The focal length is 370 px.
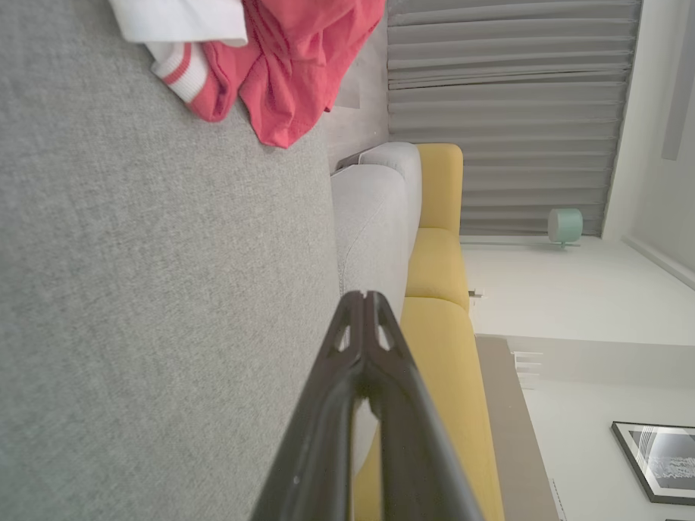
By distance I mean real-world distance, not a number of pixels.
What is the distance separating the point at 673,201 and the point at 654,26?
4.632 ft

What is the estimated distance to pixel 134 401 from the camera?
134mm

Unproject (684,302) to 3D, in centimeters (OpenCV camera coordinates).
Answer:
(215.8, 26.7, 222.5)

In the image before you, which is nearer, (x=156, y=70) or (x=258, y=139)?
(x=156, y=70)

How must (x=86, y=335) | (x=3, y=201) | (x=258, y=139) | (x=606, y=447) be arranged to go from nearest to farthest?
(x=3, y=201) < (x=86, y=335) < (x=258, y=139) < (x=606, y=447)

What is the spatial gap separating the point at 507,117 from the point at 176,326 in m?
3.759

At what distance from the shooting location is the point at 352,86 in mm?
2040

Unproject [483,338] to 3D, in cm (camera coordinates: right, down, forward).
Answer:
(74.5, 43.1, 199.4)

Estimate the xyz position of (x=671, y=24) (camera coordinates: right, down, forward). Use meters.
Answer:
(2.574, -1.890, 2.783)

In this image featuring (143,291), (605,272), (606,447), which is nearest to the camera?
(143,291)

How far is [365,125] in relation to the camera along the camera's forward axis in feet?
7.959

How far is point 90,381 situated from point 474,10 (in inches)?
151.53

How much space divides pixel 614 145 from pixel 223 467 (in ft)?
13.412

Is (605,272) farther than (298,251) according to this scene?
Yes

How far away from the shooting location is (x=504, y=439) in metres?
1.342

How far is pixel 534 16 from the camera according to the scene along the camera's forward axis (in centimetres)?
302.7

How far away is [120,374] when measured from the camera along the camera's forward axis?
0.128 m

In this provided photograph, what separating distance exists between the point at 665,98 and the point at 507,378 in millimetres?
3011

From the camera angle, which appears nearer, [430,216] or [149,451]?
[149,451]

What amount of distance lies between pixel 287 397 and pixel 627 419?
2.162 metres

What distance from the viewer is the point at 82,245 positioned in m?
0.115

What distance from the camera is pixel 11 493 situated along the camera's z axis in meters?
0.097

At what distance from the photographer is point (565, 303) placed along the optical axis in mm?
2314
